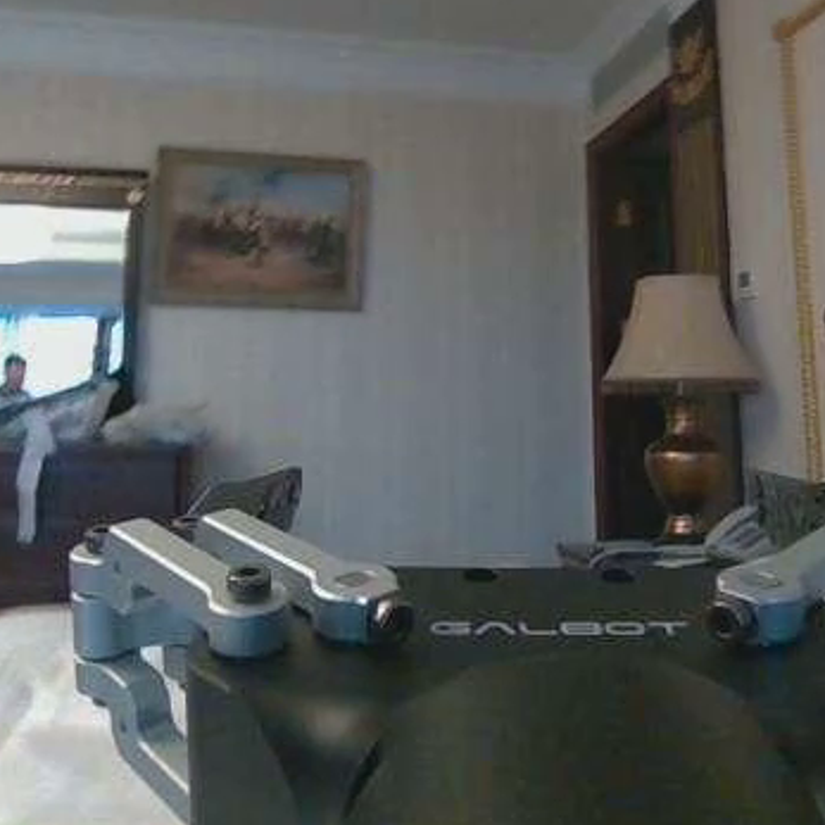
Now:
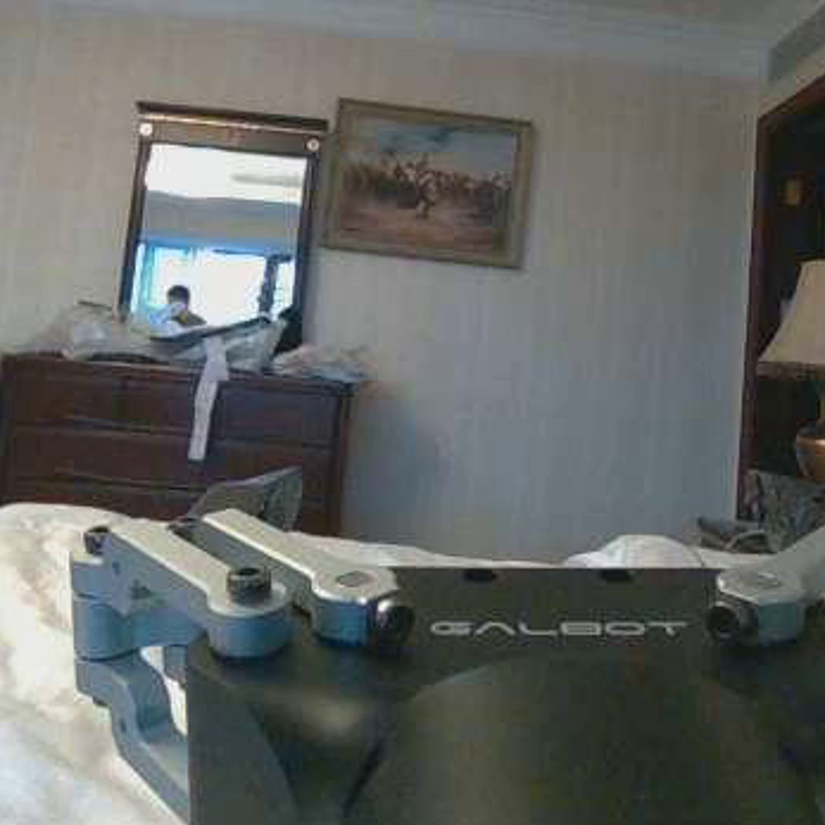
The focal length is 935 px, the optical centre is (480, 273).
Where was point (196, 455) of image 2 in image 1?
[25, 537]
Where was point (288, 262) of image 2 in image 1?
[118, 322]
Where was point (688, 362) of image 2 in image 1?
[537, 389]
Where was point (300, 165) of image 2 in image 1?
[122, 218]
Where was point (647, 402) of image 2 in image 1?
[501, 433]
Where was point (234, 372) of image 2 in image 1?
[60, 443]
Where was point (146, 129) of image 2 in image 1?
out of view
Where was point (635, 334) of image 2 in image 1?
[483, 365]
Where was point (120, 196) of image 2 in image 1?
out of view
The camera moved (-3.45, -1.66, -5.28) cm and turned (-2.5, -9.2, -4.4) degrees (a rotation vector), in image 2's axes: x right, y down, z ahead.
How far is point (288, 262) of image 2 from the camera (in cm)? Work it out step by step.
In image 1: (118, 322)
Lens distortion: small
Corrected for the turn = (118, 322) rotated by (2.5, 9.2, 4.4) degrees = (281, 259)
Disparity in x = 281 - 288 = -7 px, too small to triangulate
Depth by eye ≈ 368.4 cm
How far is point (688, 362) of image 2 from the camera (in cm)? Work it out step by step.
In image 1: (537, 389)
Lens distortion: small
Corrected for the turn = (537, 389) rotated by (2.5, 9.2, 4.4) degrees = (682, 360)
Disparity in x = 682 - 688 = -6 px, too small to triangulate
Depth by eye ≈ 383.5 cm
